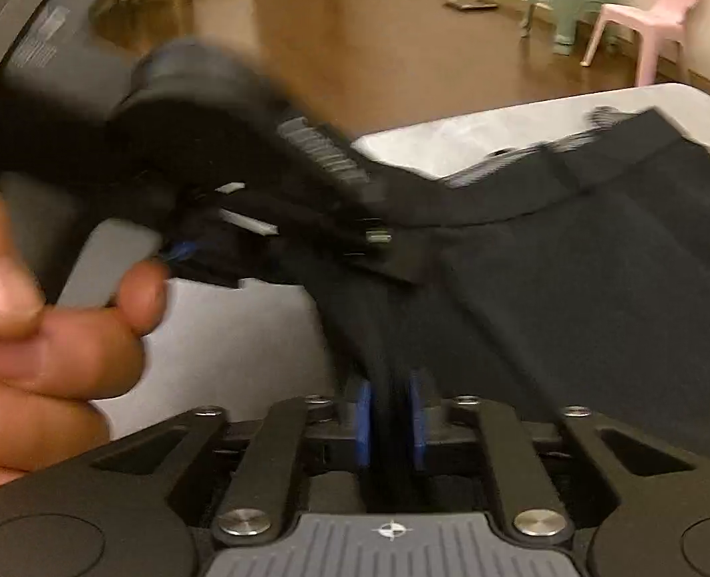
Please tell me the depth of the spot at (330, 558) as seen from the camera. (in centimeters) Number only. 5.4
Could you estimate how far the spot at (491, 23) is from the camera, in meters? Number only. 2.541
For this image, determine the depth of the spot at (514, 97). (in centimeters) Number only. 170.6
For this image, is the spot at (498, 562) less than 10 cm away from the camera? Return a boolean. True
